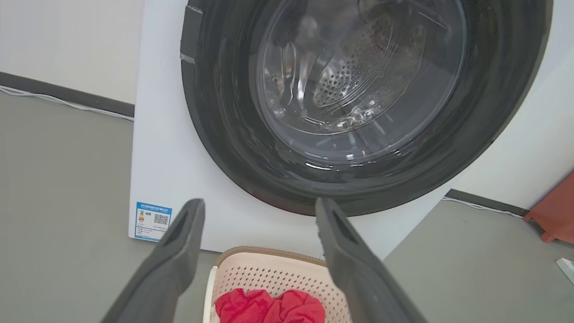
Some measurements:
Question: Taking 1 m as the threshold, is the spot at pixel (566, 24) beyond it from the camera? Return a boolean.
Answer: false

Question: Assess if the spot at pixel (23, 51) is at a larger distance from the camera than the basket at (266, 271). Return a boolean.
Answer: true

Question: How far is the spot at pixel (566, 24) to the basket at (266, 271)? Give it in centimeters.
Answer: Somewhere around 61.2 cm.

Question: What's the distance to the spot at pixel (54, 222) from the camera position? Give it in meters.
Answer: About 0.537 m from the camera.

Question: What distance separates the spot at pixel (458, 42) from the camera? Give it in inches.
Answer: It's about 15.7 in away.

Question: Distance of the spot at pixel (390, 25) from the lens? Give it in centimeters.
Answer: It's 40.6 cm away.

